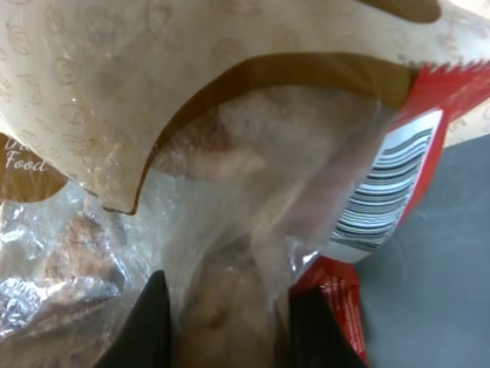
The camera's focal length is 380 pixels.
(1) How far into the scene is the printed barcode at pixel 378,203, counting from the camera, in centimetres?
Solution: 9
